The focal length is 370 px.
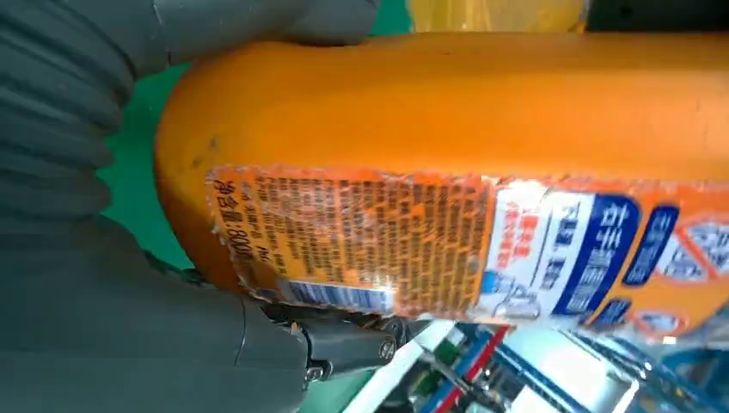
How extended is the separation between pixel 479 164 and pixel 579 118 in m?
0.024

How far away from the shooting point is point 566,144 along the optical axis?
0.272 ft

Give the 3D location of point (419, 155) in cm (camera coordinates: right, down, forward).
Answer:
(1.3, -1.2, 8.6)

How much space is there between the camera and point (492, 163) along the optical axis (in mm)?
84

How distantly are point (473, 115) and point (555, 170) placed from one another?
0.022 m

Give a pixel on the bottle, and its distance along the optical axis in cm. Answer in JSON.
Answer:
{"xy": [474, 113], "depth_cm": 8.6}

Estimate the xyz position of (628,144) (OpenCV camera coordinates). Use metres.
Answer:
(0.058, -0.014, 0.081)

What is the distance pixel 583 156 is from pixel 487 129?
22 mm

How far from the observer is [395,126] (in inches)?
3.49

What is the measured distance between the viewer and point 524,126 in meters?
0.084

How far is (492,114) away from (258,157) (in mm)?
57

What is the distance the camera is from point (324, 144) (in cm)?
9.0

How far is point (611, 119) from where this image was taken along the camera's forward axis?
8.2cm

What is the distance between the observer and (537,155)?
83mm

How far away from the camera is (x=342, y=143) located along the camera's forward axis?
0.090m
